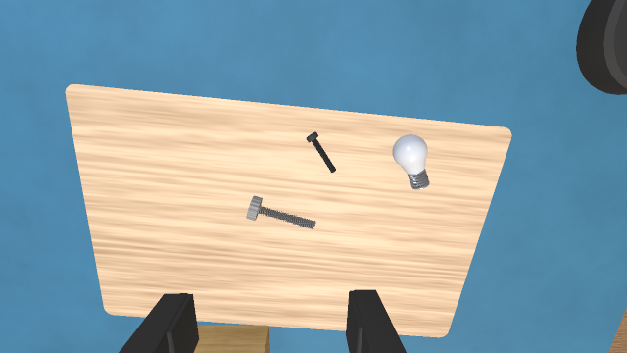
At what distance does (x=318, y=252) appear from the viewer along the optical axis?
228 millimetres

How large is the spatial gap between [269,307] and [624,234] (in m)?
0.33

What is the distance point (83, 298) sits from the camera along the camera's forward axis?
243 millimetres

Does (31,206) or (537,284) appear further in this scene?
(537,284)

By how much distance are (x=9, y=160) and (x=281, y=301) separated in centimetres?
25.5

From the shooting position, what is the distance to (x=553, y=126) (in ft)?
0.65

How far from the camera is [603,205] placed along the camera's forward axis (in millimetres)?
218

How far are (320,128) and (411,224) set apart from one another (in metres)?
0.12

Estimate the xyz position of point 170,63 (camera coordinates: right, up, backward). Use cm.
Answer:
(-10.3, 8.2, -18.3)

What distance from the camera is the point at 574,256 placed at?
0.764 ft

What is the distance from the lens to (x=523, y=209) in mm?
219

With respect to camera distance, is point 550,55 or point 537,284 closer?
point 550,55

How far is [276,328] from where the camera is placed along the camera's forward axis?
0.26 meters

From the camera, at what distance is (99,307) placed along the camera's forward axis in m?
0.25

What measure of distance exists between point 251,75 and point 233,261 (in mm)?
161

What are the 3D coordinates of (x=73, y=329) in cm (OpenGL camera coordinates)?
(-24.1, -15.4, -25.4)
